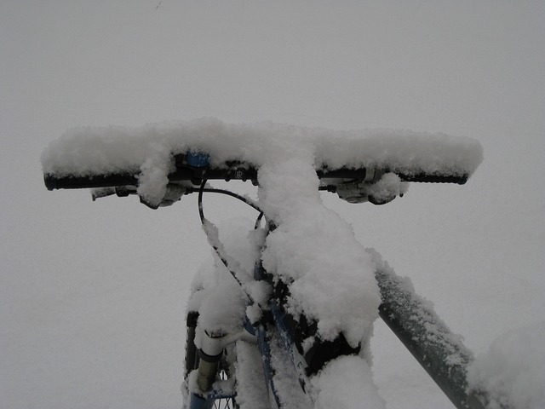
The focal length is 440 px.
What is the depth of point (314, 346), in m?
0.43
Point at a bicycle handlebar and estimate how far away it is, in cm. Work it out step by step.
Position in the image: (234, 172)
Opposite edges: (43, 175), (466, 175)
Apparent size = 466 - 43 = 423 px
Actual size: about 60.6 cm
Distance = focal length * actual size / apparent size = 440 * 60.6 / 423 = 63.0 cm
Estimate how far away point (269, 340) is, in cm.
63.0
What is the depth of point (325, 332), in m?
0.43
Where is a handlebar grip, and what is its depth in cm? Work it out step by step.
Position in the image: (88, 181)
Opposite edges: (44, 182), (137, 180)
Apparent size = sqrt((137 - 44)^2 + (182 - 180)^2) = 93 px
Actual size: about 12.2 cm
Distance = focal length * actual size / apparent size = 440 * 12.2 / 93 = 57.7 cm
